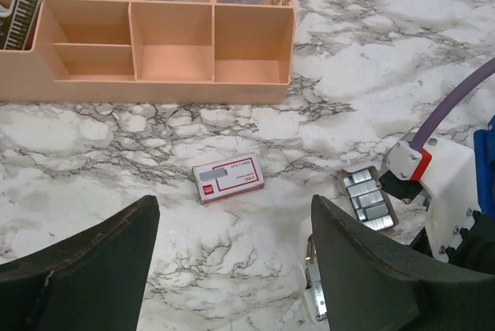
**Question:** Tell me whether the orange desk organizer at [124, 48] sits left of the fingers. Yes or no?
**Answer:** Yes.

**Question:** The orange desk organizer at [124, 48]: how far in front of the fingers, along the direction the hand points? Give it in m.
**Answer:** 0.231

